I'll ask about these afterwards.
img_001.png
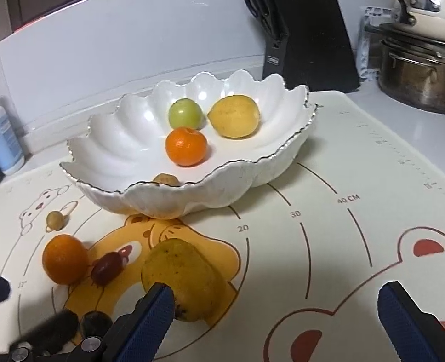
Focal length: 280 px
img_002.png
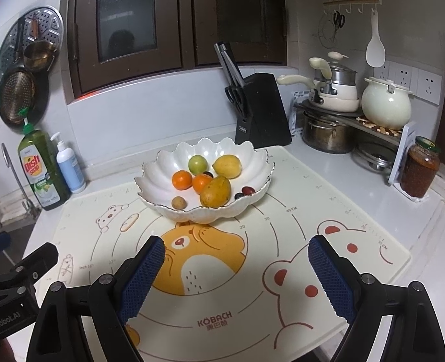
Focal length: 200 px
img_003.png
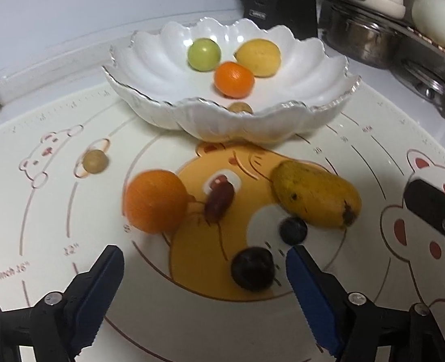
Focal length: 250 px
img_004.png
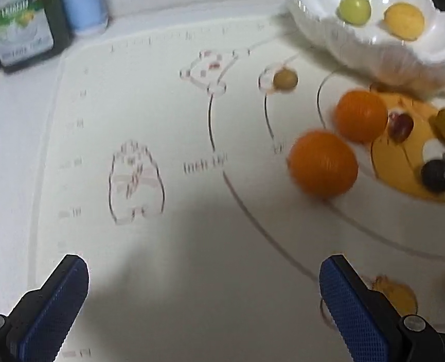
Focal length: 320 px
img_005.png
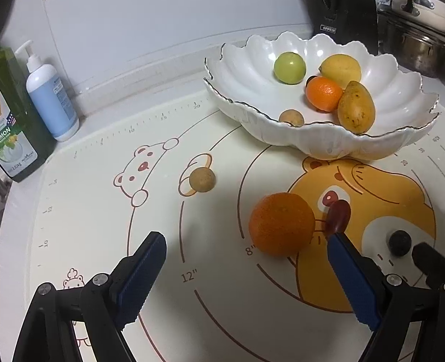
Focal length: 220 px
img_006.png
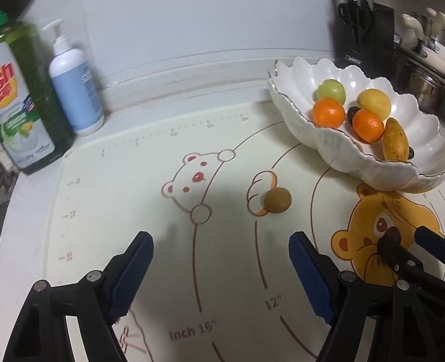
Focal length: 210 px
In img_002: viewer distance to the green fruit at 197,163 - 472 millimetres.
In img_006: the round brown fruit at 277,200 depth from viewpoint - 168 millimetres.
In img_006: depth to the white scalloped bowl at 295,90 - 281 millimetres.
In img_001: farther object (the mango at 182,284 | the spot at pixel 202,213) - The spot at pixel 202,213.
